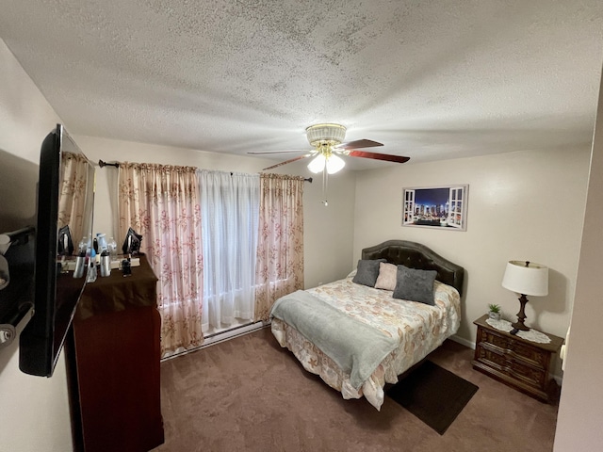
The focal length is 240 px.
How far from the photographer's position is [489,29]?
0.83 metres

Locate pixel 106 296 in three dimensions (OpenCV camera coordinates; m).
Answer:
(-1.18, 0.43, 1.47)

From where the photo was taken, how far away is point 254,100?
1.38 meters

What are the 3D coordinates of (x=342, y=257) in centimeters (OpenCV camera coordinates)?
(73, 56, 431)

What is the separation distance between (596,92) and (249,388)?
320 cm

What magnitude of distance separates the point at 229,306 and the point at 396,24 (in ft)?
10.3

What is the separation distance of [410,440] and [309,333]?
1.09m

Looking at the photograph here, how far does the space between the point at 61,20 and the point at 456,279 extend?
12.5 ft

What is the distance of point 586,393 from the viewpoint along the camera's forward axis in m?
0.59

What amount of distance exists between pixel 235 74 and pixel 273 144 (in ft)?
4.22

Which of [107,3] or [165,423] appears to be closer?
[107,3]

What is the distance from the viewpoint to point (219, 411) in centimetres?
207

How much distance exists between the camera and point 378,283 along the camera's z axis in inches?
132

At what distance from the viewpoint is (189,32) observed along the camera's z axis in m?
0.85

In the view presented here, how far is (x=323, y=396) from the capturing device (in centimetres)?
223

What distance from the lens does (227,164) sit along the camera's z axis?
117 inches

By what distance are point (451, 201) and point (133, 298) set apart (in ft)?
11.6

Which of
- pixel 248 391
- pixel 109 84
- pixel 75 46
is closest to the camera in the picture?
pixel 75 46

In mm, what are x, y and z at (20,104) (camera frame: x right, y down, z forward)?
(-1197, -515, 1030)

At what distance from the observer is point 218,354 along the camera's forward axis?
111 inches

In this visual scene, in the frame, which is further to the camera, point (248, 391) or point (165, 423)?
point (248, 391)

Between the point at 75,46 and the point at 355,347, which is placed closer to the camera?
the point at 75,46

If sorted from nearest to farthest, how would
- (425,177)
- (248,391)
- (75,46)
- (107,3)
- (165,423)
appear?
(107,3), (75,46), (165,423), (248,391), (425,177)
